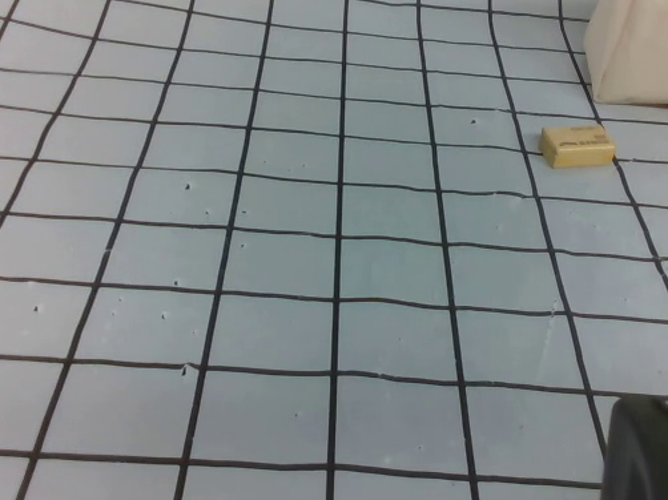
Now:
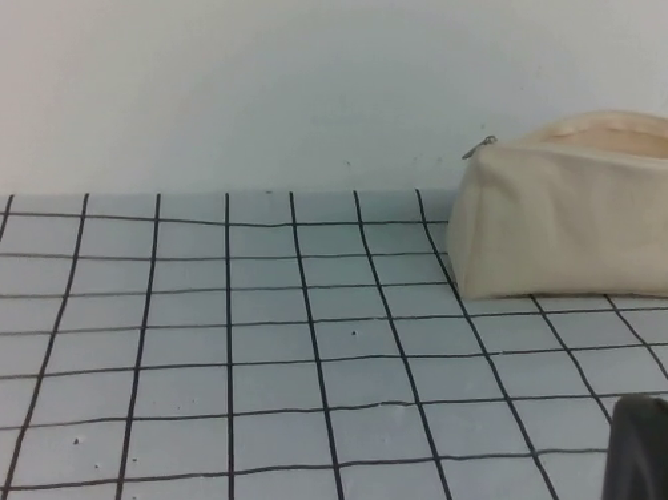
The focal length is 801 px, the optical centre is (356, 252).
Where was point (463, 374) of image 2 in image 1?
[587, 175]
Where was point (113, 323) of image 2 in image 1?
[226, 82]
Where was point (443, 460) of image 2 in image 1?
[558, 253]
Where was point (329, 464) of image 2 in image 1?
[438, 242]
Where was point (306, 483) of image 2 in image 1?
[414, 255]
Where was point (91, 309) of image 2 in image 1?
[204, 65]
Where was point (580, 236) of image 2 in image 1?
out of view
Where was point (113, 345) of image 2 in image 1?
[226, 103]
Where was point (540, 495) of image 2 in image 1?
[659, 298]
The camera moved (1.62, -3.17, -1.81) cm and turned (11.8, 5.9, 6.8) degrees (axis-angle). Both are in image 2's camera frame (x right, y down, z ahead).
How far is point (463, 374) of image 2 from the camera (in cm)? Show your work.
Same point in image 1: (587, 175)
Lens distortion: small
Corrected for the turn = (587, 175) rotated by (-11.8, -5.9, -6.8) degrees = (499, 319)
Disparity in y = 319 - 374 = -55 px
Pixels from centre = 319 - 252 = 67 px
Depth = (focal length * move down - pixels from centre * move ahead) / disparity = (801 * (-3.17) - 67 * (-1.81)) / (-55) = (-2539.17 - (-121.27)) / (-55) = -2417.9 / (-55) = 44.0 cm
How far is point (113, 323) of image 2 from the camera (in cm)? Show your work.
Same point in image 1: (226, 82)
Lens distortion: small
Corrected for the turn = (226, 82) rotated by (-11.8, -5.9, -6.8) degrees = (133, 269)
Disparity in y = 269 - 323 = -54 px
Pixels from centre = 269 - 252 = 17 px
Depth = (focal length * move down - pixels from centre * move ahead) / disparity = (801 * (-3.17) - 17 * (-1.81)) / (-54) = (-2539.17 - (-30.77)) / (-54) = -2508.4 / (-54) = 46.5 cm
